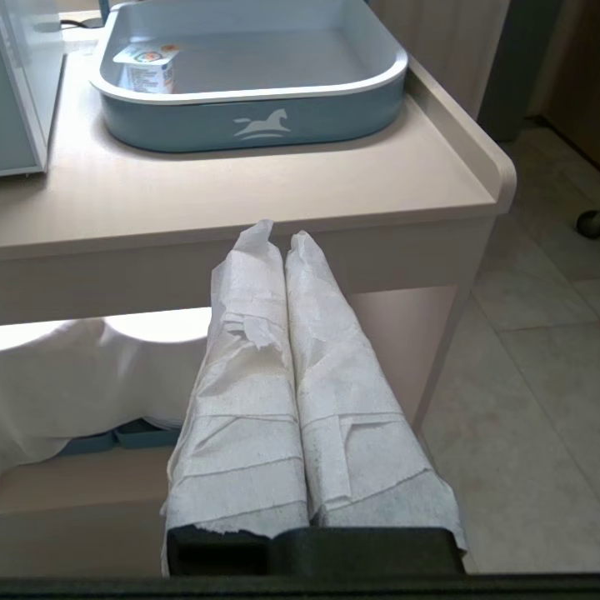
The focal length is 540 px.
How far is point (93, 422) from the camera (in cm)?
81.5
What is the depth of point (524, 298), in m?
1.617
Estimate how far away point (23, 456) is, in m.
0.841
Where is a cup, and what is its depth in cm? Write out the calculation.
Pixel: (148, 68)
Opposite edges: (120, 66), (173, 70)
Apparent span = √((173 − 120)² + (70 − 66)²) = 53 px
Physical span ≈ 5.6 cm
Distance = focal length × physical span / apparent span = 540 × 5.6 / 53 = 57.1 cm
